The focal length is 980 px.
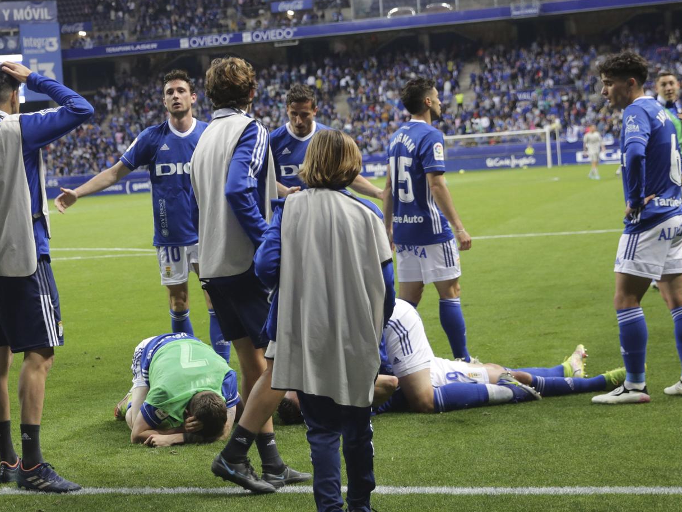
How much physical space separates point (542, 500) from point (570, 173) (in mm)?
30934

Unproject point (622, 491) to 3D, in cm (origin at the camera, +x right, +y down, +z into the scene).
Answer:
(138, 115, 492)

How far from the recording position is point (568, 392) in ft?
23.0

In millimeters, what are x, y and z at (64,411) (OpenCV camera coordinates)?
(-2056, 1160, 7234)

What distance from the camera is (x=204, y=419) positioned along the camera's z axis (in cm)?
608

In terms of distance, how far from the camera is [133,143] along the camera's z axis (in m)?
7.90

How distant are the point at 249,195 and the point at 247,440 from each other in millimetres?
1270

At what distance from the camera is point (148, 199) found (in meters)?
36.2

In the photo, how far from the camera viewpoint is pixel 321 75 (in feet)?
172

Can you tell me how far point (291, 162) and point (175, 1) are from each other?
4977 centimetres

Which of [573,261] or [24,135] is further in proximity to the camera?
[573,261]

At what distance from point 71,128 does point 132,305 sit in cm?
739

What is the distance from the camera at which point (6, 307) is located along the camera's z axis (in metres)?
5.29

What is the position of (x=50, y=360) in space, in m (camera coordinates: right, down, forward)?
(-1.64, 0.59, 5.48)

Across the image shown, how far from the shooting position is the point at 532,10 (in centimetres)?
4642

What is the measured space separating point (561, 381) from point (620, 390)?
42cm

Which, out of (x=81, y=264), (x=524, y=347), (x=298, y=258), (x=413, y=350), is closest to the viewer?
(x=298, y=258)

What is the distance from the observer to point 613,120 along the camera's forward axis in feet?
137

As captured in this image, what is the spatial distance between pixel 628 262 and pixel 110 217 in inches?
912

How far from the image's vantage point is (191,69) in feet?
185

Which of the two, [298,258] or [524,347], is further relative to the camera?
[524,347]

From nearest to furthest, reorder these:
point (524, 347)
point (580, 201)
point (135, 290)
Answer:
1. point (524, 347)
2. point (135, 290)
3. point (580, 201)

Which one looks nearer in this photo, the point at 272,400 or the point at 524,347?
the point at 272,400
